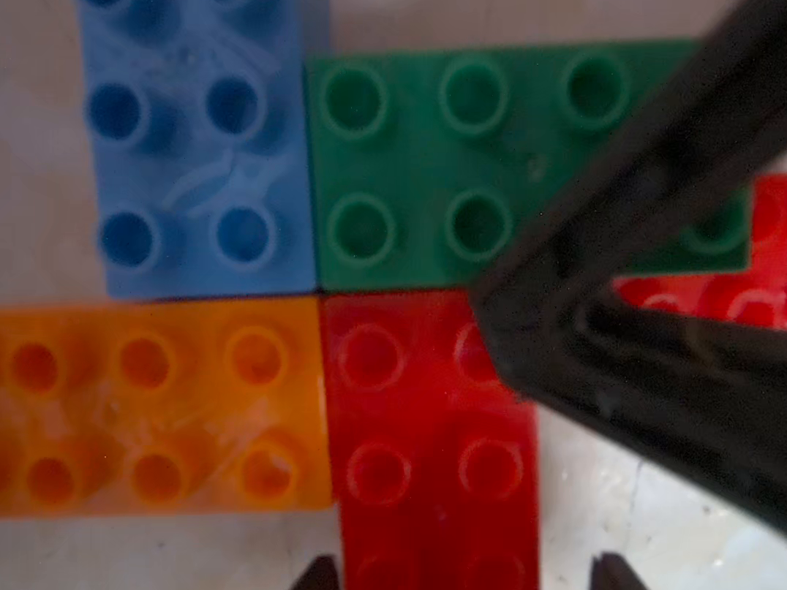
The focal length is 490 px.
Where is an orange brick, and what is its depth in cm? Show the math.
Location: (93, 409)
Opposite edges: (110, 304), (117, 514)
Span in pixels = sqrt((117 - 110)^2 + (514 - 304)^2) = 210 px
True span: about 3.0 cm
Distance = focal length * true span / span in pixels = 490 * 3.0 / 210 = 7.0 cm
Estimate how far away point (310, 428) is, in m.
0.074
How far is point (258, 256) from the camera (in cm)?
7.0
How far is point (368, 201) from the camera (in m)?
0.067
